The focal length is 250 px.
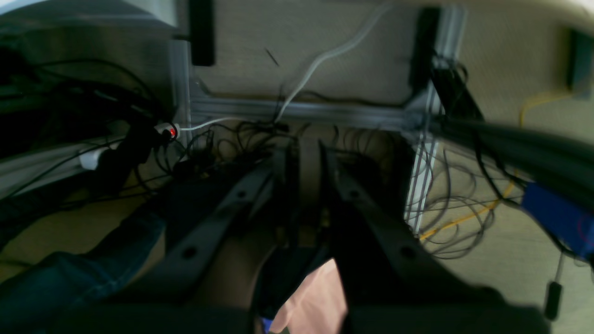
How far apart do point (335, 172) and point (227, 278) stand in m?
0.05

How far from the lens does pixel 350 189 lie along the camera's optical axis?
0.09 metres

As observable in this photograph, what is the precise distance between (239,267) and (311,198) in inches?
1.40

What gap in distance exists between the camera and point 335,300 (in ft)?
1.48

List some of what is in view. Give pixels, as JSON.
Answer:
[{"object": "aluminium frame rail", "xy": [297, 110]}]

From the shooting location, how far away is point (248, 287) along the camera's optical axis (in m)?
0.08

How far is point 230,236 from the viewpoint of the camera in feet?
0.22

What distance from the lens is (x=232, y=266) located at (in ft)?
0.23

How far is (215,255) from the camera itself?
61mm

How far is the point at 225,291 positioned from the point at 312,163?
0.05m

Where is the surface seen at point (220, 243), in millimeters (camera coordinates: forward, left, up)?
(64, 21, -19)

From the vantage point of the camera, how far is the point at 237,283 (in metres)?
0.07

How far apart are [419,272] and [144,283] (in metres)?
0.06

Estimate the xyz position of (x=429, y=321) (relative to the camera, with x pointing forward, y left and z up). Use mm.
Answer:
(40, -21, -24)

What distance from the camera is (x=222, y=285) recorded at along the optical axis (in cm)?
6.4
